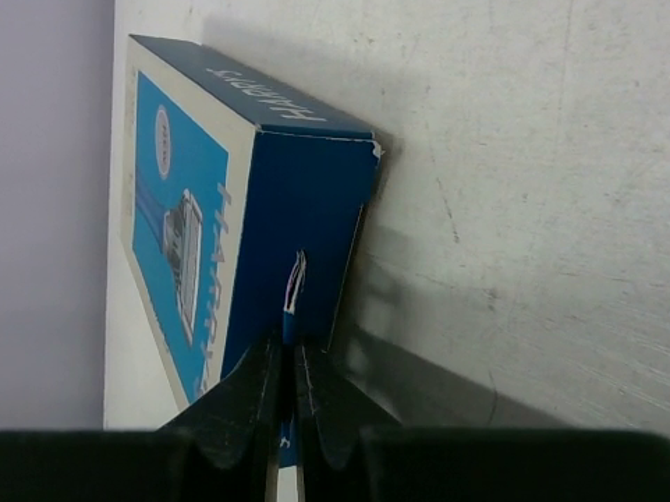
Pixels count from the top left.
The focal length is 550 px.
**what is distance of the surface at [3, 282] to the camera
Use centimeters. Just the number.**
57.7

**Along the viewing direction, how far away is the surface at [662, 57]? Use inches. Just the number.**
3.4

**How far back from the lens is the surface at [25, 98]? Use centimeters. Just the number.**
55.5

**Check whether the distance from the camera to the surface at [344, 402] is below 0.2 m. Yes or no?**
Yes.

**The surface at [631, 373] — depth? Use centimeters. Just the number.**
8.9

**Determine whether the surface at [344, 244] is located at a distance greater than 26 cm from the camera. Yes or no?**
No.

